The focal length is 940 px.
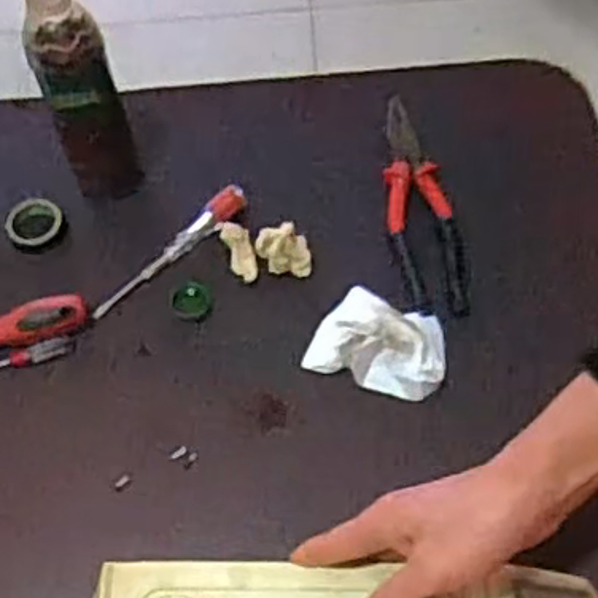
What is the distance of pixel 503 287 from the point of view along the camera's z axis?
760 millimetres

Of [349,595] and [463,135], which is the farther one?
[463,135]

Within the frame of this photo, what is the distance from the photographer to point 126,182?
0.837m

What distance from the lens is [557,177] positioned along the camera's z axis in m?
0.817

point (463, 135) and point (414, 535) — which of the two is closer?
point (414, 535)

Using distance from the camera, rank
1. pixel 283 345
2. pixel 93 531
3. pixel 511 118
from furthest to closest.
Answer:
pixel 511 118 > pixel 283 345 > pixel 93 531

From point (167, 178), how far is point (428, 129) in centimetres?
23.3

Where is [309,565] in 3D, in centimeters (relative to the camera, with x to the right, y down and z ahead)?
(0.7, 16.9, 59.0)

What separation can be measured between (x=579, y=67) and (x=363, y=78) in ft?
4.189

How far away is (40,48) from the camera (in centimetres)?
69.0

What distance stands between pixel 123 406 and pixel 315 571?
8.71 inches

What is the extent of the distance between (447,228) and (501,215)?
0.157 feet

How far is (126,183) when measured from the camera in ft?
2.751

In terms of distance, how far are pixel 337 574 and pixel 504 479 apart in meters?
0.141

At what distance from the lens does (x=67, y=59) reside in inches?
27.55

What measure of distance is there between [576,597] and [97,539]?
336 mm

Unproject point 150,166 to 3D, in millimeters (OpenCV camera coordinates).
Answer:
(-131, -116, 836)

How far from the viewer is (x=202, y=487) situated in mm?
702

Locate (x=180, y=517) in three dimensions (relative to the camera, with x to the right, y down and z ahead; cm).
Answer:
(-8.8, 16.2, 69.2)

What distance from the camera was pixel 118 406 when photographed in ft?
2.385

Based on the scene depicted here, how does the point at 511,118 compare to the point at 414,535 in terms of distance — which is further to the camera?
the point at 511,118

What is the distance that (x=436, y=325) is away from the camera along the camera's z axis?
0.736m

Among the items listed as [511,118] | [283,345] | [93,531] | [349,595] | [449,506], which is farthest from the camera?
[511,118]
